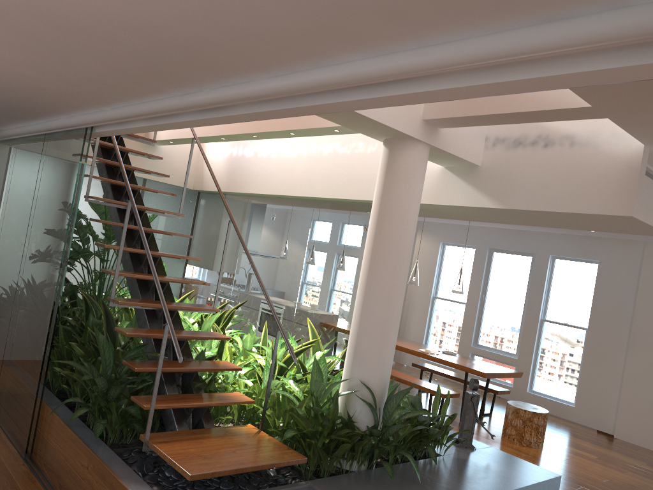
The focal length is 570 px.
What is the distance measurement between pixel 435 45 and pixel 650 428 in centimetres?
746

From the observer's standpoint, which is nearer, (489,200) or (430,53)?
(430,53)

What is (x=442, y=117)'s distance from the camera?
362 cm

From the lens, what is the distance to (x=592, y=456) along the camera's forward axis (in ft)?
21.1

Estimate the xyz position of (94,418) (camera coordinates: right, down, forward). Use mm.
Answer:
(-1459, 1094, 3560)

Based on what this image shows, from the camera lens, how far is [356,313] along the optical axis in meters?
3.84

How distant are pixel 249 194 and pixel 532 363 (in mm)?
5141

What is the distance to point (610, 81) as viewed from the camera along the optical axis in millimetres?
1447

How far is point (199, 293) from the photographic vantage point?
719cm

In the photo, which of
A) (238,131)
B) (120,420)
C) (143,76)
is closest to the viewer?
(143,76)

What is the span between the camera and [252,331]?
5856 mm

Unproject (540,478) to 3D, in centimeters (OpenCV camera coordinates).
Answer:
(158, 172, 418)

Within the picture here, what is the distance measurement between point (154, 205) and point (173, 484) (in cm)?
471

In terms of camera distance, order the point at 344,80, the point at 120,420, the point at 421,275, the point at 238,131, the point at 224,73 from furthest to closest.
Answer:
the point at 421,275
the point at 238,131
the point at 120,420
the point at 224,73
the point at 344,80

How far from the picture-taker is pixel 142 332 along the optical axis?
144 inches

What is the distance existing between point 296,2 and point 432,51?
39 centimetres

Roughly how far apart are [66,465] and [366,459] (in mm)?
1866

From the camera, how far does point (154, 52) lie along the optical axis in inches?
83.9

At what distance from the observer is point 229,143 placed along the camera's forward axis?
6918mm

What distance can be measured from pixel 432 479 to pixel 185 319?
8.49 ft

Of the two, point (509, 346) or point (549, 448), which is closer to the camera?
point (549, 448)

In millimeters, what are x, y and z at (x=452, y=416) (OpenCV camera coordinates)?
(950, 1292, 4268)

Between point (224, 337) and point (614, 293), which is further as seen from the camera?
point (614, 293)
